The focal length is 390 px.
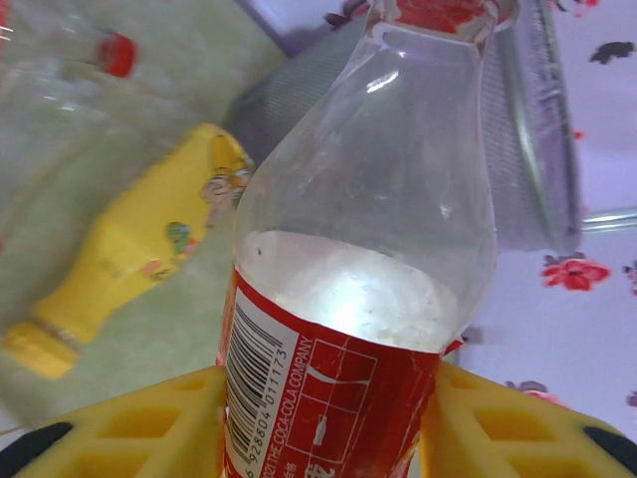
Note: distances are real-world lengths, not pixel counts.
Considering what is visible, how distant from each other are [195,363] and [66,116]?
0.228 meters

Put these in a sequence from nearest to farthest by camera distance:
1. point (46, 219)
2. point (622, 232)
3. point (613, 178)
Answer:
point (46, 219), point (613, 178), point (622, 232)

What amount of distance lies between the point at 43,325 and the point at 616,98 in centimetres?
67.3

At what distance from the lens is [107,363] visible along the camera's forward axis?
0.965 ft

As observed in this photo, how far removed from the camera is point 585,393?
70.1 cm

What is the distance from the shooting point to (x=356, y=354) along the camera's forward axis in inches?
2.58

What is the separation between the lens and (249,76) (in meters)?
0.445

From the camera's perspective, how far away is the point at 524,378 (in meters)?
0.770

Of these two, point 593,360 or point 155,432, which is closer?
point 155,432

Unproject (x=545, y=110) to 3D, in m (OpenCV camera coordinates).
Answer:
(0.239, -0.135, 0.407)

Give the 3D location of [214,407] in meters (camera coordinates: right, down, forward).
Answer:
(-0.020, 0.033, 0.076)

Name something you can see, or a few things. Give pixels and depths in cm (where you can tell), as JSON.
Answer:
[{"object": "grey bin", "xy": [528, 149], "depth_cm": 21.8}, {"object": "clear plastic bottle", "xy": [368, 199]}]

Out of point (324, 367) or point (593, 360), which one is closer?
point (324, 367)

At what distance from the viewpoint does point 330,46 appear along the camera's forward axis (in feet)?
1.046

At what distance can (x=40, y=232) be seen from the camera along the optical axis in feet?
0.888

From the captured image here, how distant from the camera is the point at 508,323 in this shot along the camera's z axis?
2.715 ft

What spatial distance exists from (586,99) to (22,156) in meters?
0.636

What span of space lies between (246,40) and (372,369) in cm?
46.6
